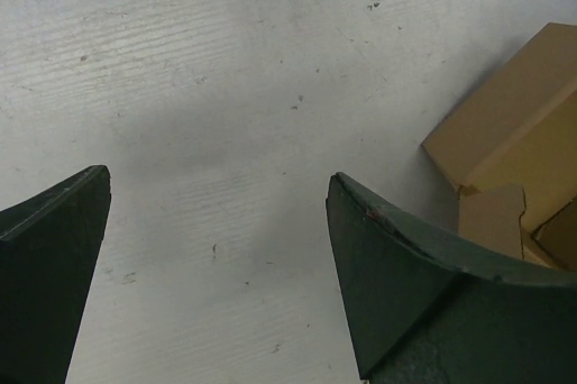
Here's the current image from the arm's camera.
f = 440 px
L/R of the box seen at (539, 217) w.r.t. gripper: right
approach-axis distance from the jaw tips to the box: 6 centimeters
